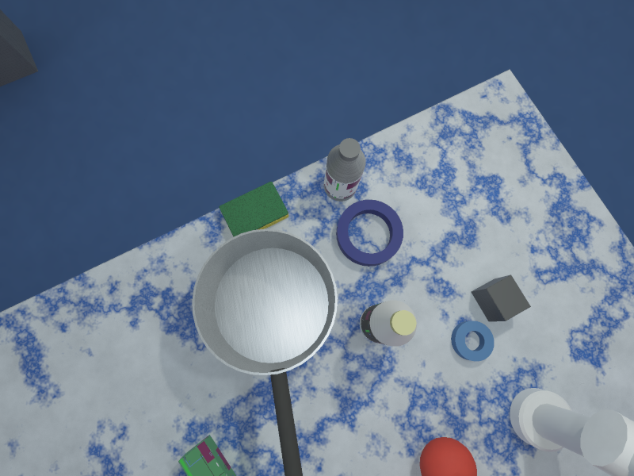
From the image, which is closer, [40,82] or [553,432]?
[553,432]

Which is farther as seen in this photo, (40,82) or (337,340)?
(40,82)

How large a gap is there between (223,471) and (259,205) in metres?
0.40

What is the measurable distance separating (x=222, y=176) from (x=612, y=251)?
1.17 metres

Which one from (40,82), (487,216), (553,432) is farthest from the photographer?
(40,82)

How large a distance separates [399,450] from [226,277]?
1.272ft

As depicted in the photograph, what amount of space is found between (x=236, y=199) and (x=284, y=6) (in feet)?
4.21

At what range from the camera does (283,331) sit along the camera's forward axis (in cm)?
64.2

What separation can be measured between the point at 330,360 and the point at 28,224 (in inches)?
50.83

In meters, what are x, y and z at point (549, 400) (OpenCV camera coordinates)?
(0.356, 0.248, 0.602)

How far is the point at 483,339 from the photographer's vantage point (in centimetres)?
63.9

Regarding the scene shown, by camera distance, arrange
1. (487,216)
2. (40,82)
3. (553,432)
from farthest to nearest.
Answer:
1. (40,82)
2. (487,216)
3. (553,432)

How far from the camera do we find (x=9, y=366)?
0.62 m

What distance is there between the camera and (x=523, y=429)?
1.945 ft

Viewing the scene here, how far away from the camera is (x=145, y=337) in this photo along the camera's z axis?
25.09 inches

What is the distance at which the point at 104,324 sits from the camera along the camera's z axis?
0.64 metres

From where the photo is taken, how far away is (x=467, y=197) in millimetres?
707

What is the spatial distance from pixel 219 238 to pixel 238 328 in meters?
0.16

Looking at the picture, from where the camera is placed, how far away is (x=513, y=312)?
0.60 m

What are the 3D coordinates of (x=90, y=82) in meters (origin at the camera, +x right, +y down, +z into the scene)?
(-0.865, -0.596, 1.503)

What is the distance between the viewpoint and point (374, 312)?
53.4 centimetres

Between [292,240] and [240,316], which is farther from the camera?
[240,316]

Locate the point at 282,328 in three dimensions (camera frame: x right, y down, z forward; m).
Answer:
(-0.056, 0.148, 0.643)
